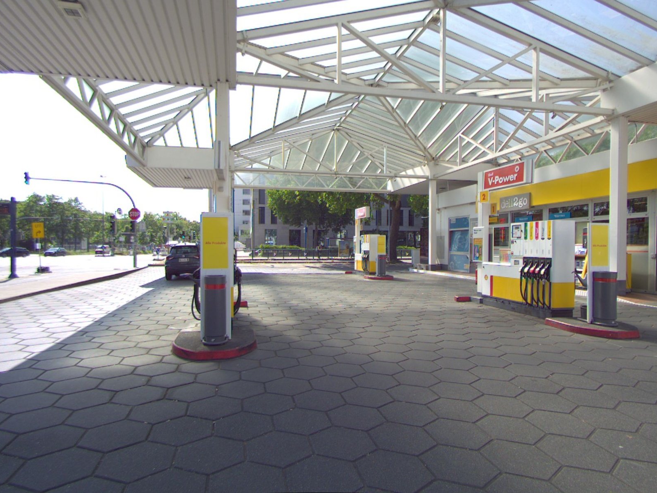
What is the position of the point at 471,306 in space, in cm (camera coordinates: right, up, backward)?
(319, -129, -909)

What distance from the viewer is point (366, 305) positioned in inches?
374

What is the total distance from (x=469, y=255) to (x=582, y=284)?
3.64 m

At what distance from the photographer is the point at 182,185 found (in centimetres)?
2522

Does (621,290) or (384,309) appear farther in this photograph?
(621,290)

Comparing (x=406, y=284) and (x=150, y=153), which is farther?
(x=150, y=153)

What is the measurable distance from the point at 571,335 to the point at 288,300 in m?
5.99

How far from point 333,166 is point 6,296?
14.8 meters

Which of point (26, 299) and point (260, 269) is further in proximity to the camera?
point (260, 269)

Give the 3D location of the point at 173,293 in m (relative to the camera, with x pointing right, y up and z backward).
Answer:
(-4.27, -1.24, -11.04)

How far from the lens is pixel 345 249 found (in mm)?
49234

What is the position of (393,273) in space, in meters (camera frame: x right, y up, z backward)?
(3.00, -1.21, -18.80)

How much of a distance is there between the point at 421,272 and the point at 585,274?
12.4 metres

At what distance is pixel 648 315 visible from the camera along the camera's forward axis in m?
8.61

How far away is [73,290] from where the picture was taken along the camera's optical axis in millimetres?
11500

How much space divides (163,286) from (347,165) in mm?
15838

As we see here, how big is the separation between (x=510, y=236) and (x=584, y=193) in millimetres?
6120

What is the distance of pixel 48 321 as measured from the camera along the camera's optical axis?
23.2 ft

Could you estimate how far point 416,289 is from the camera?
12.7m

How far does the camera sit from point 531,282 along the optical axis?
8.58 meters

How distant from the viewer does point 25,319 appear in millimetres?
7286

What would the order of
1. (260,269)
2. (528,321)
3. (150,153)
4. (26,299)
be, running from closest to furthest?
(528,321) < (26,299) < (150,153) < (260,269)

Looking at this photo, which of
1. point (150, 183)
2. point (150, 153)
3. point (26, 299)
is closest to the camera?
point (26, 299)
